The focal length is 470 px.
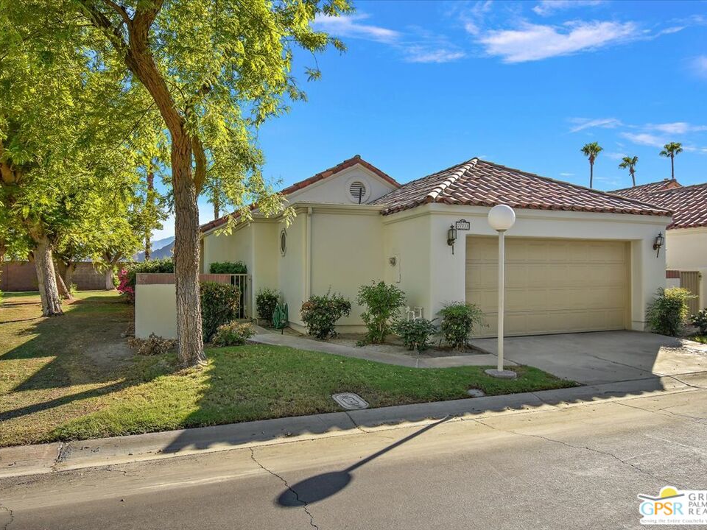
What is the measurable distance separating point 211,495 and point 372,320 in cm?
690

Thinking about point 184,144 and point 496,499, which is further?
point 184,144

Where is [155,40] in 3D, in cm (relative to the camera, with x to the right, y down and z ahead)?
(-311, -353, 741)

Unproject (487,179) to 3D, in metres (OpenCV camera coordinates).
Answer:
(3.60, -2.30, 12.61)

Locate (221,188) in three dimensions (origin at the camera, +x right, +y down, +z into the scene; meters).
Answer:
(-2.45, -1.41, 8.72)

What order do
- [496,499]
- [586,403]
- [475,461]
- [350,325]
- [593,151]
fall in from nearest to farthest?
1. [496,499]
2. [475,461]
3. [586,403]
4. [350,325]
5. [593,151]

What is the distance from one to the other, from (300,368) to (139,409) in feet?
8.60

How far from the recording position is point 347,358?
28.9ft

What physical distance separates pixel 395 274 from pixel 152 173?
7011mm

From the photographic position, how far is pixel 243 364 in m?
8.08

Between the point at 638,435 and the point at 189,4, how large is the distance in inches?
334

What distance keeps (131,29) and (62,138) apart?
9.67 feet

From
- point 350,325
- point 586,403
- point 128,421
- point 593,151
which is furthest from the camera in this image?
point 593,151

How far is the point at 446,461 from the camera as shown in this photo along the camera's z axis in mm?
4666

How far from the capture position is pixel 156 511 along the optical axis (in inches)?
148

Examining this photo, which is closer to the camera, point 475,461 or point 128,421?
point 475,461

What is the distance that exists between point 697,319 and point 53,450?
13.7 meters

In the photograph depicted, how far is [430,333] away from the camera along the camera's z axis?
9537 millimetres

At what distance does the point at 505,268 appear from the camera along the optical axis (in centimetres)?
1119

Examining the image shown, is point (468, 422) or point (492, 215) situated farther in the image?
point (492, 215)

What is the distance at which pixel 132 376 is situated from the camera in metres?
7.68

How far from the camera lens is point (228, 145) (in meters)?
7.90

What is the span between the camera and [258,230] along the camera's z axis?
14497mm
